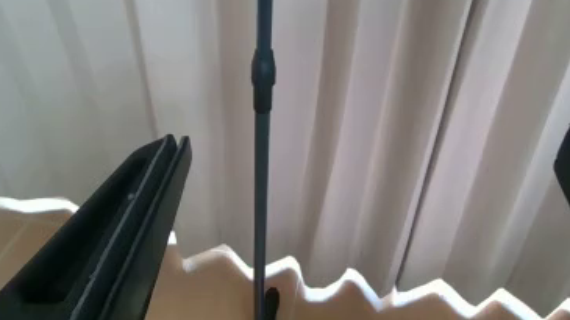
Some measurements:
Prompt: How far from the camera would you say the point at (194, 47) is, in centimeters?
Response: 105.6

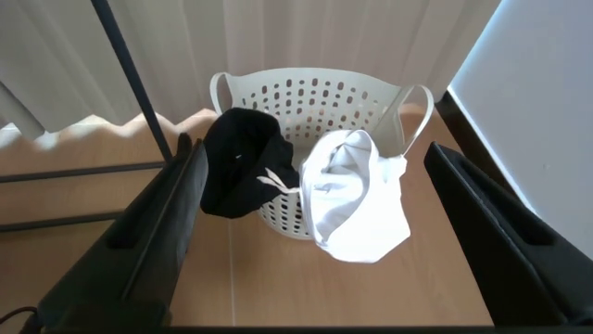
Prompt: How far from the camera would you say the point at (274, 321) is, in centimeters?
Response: 71.4

